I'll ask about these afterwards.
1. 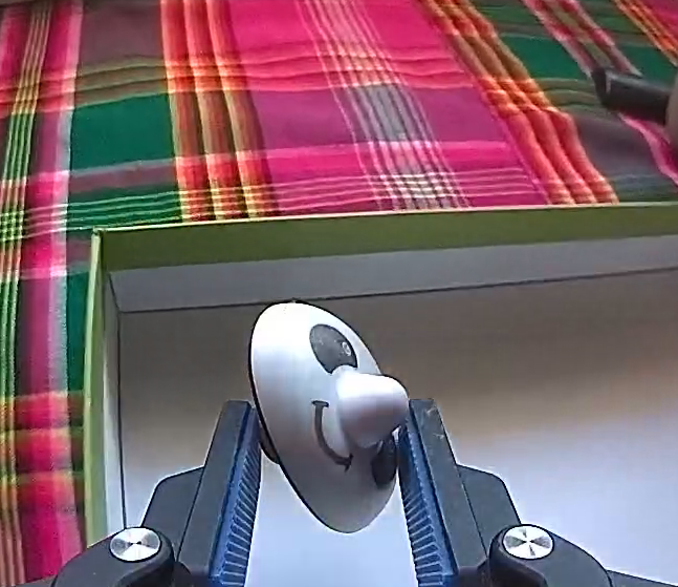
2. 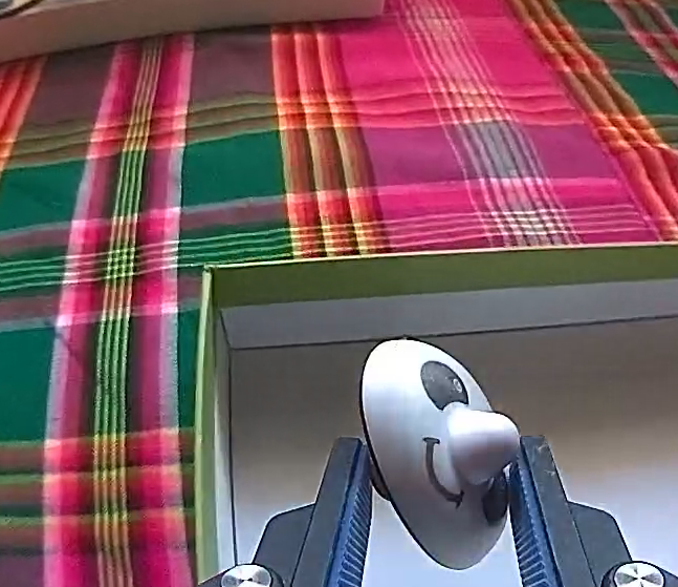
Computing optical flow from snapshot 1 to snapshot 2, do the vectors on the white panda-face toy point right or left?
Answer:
Right
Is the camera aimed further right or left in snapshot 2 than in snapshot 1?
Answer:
Left
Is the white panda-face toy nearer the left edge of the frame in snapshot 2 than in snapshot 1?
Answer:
No
